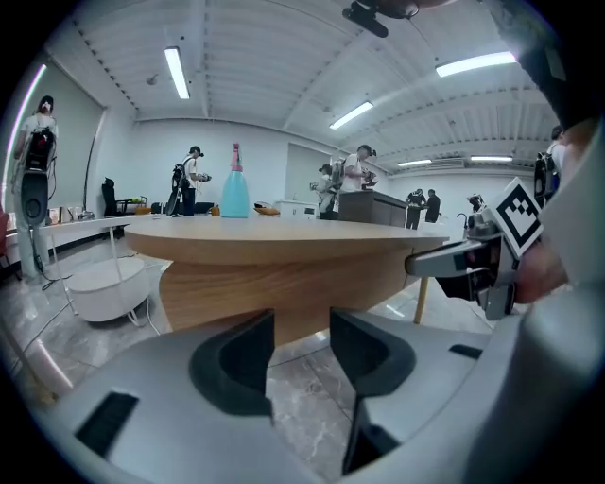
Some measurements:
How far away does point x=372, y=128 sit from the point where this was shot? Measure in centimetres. around 270.4 cm
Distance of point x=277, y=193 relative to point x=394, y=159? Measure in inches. around 155.5 in
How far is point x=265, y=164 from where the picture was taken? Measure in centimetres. around 318.8 cm
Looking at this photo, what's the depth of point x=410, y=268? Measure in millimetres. around 146 mm
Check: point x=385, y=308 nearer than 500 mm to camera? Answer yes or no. no
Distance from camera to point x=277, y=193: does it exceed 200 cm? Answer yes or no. yes
